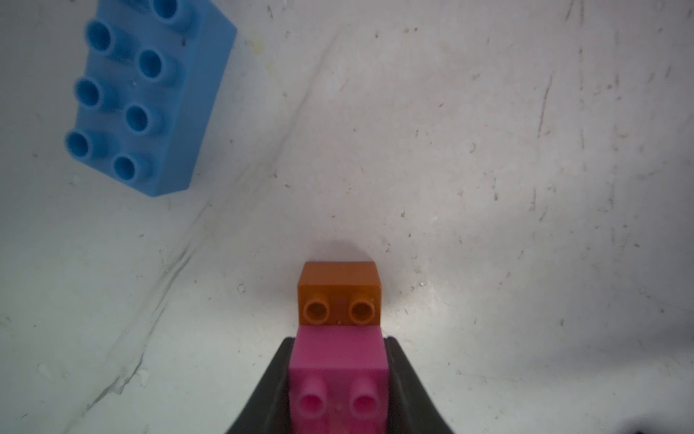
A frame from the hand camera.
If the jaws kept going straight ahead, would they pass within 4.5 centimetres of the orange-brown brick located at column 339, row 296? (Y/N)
Y
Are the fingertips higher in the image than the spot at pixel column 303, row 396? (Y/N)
Y.
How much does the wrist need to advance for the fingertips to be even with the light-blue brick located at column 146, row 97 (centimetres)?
Something like 2.4 centimetres.
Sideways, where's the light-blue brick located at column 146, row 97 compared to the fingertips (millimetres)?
My estimate is 63 millimetres to the left.
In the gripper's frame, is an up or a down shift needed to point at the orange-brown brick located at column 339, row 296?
It's up in the gripper's frame.
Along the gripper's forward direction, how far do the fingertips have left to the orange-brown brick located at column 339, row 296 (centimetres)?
Still 0.5 centimetres.
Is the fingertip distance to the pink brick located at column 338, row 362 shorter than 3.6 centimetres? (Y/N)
Y
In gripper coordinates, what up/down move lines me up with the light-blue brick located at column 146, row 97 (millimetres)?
Go 84 millimetres up.
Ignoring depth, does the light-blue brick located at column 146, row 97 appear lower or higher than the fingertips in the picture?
In the picture, the light-blue brick located at column 146, row 97 appears higher than the fingertips.
